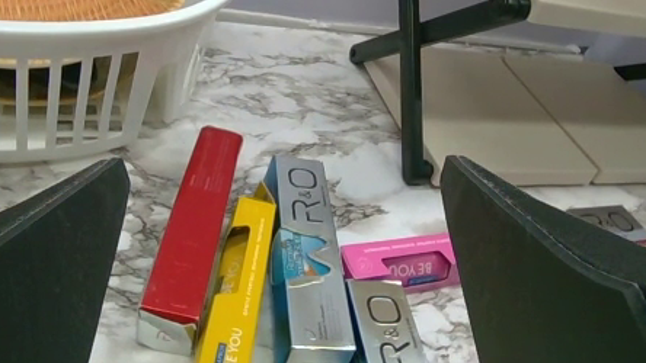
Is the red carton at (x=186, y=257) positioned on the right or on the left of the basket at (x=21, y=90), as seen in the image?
right
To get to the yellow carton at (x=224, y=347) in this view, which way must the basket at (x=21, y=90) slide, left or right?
right
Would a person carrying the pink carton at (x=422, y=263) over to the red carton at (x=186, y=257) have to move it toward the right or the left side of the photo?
left
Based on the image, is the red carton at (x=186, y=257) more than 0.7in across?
yes
